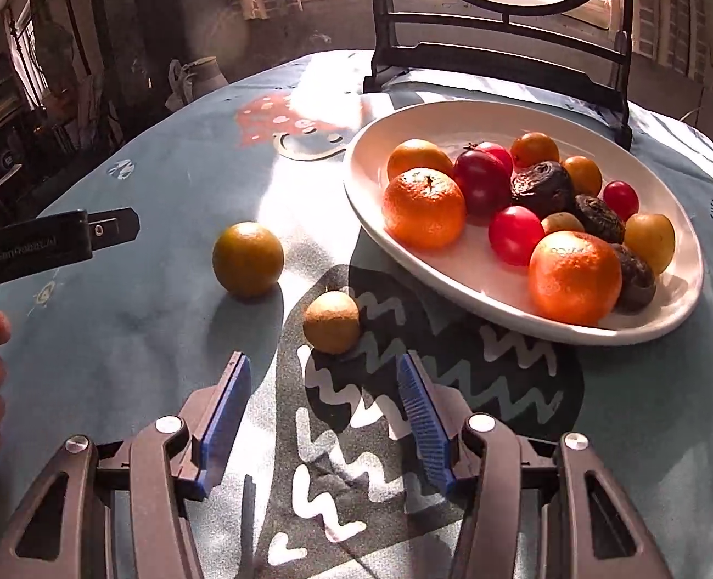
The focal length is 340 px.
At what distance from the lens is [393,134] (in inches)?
9.51

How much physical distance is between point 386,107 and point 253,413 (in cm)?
32.4

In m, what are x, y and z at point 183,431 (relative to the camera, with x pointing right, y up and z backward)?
(-0.043, -0.037, -0.072)

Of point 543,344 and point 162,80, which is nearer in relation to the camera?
point 543,344

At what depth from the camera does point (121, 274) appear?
7.64 inches

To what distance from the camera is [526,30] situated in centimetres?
29.6

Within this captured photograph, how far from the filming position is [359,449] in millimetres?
122

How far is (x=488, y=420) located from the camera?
7.9cm

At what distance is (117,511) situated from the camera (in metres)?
0.096

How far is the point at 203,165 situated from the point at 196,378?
21.5cm

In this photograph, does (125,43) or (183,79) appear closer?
(183,79)

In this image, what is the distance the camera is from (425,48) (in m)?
0.375

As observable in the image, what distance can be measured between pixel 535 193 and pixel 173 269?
0.744 feet

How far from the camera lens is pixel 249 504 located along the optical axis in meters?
0.107

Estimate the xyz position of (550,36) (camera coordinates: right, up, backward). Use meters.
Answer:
(0.258, 0.314, -0.285)

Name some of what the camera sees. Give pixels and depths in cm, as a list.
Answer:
- small tan fruit (332, 323): 14.1 cm
- yellow-green round fruit (248, 260): 16.0 cm
- white oval dish (376, 174): 21.3 cm

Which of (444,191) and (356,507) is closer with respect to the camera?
(356,507)
